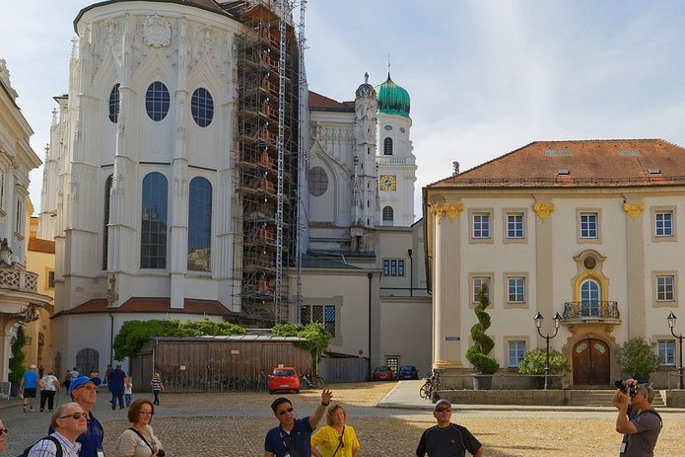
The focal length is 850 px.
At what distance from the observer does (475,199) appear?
150ft

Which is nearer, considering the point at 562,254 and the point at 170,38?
the point at 562,254

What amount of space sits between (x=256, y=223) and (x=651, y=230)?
26.8 meters

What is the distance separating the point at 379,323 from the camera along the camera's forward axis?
6378 centimetres

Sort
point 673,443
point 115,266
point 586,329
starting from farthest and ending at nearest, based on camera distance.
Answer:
point 115,266 → point 586,329 → point 673,443

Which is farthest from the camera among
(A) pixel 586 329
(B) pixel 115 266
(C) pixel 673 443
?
(B) pixel 115 266

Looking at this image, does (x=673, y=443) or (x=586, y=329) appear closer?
(x=673, y=443)

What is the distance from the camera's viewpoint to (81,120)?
58.1 m

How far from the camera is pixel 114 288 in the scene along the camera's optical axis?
54.3m

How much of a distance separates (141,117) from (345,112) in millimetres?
24519

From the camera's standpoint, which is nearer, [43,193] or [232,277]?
[232,277]

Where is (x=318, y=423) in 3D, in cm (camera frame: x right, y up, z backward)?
(-24, -209, -906)

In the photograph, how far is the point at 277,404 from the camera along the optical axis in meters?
7.63

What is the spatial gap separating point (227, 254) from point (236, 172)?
552cm

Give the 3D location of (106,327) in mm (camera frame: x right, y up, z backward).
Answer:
(-13625, -6039, -53059)

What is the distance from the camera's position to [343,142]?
7773 cm

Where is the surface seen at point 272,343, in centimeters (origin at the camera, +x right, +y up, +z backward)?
(-326, -564, -4181)

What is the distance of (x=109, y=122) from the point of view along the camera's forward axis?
5899 centimetres

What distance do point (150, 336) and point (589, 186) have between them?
81.6ft

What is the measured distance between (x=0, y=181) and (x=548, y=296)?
27.8m

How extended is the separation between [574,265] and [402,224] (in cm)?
3557

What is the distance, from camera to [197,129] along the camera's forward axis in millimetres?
57516

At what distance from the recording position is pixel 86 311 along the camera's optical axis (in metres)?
53.8
